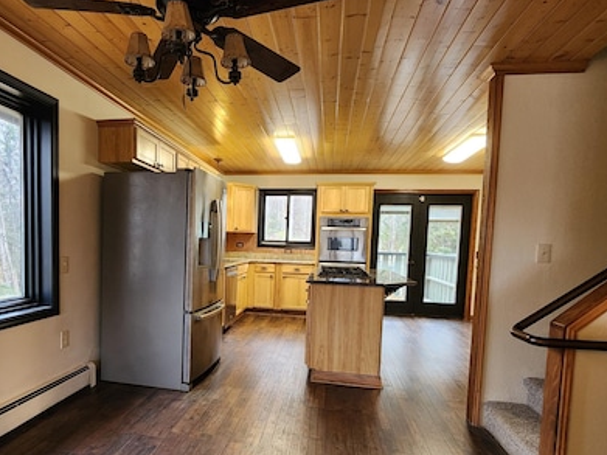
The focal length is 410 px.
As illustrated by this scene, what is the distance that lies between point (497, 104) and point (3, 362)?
3.53m

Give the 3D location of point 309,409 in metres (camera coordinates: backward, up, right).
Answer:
(-2.96, -1.37, 0.03)

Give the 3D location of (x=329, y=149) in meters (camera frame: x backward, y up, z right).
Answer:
(-5.50, 0.97, 0.28)

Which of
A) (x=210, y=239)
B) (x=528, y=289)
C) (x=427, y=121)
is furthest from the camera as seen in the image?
(x=427, y=121)

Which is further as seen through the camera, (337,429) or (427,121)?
(427,121)

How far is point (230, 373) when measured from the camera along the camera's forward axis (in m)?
3.60

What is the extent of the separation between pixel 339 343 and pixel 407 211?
4027 mm

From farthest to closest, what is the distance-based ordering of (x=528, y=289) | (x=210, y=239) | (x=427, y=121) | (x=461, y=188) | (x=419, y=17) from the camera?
(x=461, y=188)
(x=427, y=121)
(x=210, y=239)
(x=528, y=289)
(x=419, y=17)

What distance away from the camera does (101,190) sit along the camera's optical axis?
321 centimetres

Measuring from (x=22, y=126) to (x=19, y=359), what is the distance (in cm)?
157

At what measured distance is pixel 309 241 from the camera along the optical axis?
7.13m

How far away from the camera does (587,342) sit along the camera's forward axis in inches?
75.8

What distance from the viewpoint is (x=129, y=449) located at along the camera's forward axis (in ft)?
6.99

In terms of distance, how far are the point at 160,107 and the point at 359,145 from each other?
250 cm

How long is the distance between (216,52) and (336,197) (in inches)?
170

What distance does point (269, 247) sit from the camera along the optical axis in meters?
7.17

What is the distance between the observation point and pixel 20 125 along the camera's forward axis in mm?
2608

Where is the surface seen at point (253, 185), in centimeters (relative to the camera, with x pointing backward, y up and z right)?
(-711, 69, -92)

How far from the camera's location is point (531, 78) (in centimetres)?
299

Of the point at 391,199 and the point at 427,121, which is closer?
the point at 427,121

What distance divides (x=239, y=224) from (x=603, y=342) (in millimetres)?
5391

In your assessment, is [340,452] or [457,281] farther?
[457,281]

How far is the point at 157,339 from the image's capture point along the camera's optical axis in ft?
10.2
